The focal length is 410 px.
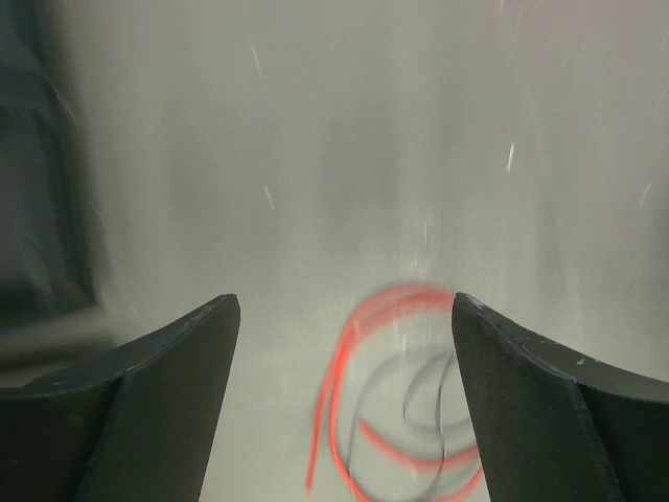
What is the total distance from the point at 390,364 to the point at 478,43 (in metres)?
0.23

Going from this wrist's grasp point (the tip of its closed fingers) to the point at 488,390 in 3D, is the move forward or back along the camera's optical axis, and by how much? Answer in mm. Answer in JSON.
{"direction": "back", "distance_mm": 40}

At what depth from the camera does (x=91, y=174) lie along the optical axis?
0.796ft

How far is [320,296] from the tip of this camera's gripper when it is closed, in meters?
0.13

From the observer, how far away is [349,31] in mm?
255

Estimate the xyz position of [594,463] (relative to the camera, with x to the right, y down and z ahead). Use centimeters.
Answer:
(4.0, 3.3, 6.4)

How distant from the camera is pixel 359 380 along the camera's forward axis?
28.7cm

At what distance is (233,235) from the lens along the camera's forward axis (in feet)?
0.85

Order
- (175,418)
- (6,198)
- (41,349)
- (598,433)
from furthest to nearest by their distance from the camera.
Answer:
(41,349) > (6,198) > (175,418) > (598,433)

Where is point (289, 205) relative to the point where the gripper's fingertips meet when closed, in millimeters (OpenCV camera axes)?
(-34, -49, 114)

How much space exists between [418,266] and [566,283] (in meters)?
0.12

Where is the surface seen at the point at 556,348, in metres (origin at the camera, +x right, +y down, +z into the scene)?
(0.050, 0.022, 0.093)

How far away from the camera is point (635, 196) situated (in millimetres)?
300

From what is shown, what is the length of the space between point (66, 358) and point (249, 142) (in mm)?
177

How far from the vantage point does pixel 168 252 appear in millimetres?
256

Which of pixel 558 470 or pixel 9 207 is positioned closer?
pixel 558 470

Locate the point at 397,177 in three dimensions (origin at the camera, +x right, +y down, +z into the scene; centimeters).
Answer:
(3.8, -4.9, 27.2)

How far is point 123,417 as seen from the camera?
74 millimetres

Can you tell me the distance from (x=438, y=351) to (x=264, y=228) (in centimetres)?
15.0

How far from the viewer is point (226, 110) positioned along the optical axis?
250 mm

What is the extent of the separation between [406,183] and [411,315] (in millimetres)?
91

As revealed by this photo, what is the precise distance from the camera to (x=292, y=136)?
25.8cm

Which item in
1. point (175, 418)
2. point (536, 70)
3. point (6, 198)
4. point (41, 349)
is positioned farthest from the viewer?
point (536, 70)

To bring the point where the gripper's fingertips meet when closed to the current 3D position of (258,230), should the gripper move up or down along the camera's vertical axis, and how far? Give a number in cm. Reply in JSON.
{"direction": "up", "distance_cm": 3.3}

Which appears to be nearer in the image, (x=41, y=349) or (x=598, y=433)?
(x=598, y=433)

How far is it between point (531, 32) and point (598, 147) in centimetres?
9.4

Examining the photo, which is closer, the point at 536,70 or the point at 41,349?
the point at 41,349
